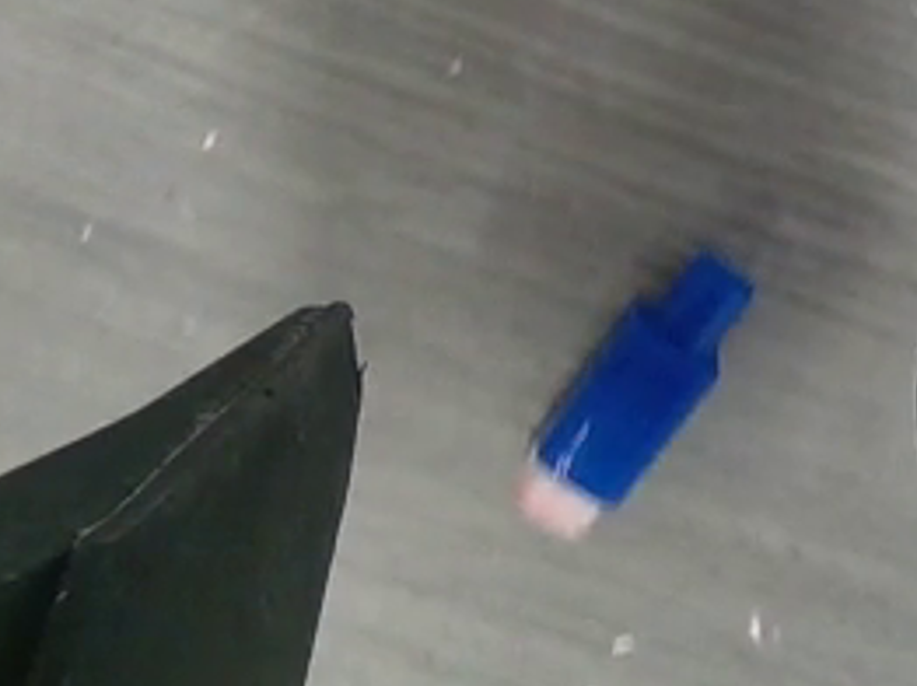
Prompt: how long the small blue cap in real life
Report lengths in inches.
Response: 1.3

Prompt: How wide is the small blue cap from the gripper's point of view, in inches?
Response: 0.6

Prompt: Can you tell how far the small blue cap is from the camera, in inches?
Response: 6.7

